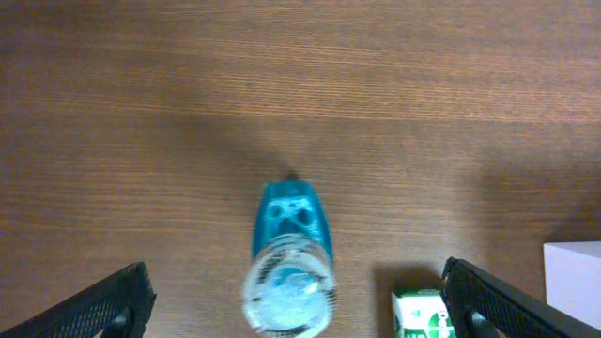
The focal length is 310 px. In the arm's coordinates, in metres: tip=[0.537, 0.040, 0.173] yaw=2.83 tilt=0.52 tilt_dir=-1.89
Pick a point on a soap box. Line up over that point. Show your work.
Soap box: pixel (423, 320)
Going straight down, the gripper lands at: (298, 273)
Gap right in the image ≈ 0.102 m
Gap up in the image ≈ -0.078 m
Image right, in the arm's axes = (cos(yaw), sin(yaw)) = (cos(2.83), sin(2.83)) = (-0.952, 0.307)
Image up, in the arm's axes = (-sin(yaw), cos(yaw)) = (-0.307, -0.952)
Move = gap right × image right + gap up × image up = 0.102 × (-0.952, 0.307) + (-0.078) × (-0.307, -0.952) = (-0.073, 0.106) m
Goal = tip + move = (0.537, 0.040) + (-0.073, 0.106) = (0.464, 0.146) m
Distance to move = √((-0.073)² + 0.106²) = 0.129 m
Lined up before moving (within 0.02 m)? 0.129 ≥ 0.02, so no
